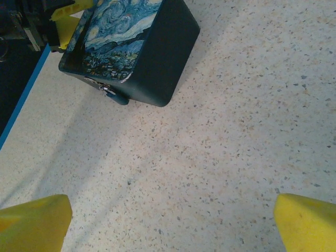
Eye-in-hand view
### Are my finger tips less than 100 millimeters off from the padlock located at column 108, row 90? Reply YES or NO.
NO.

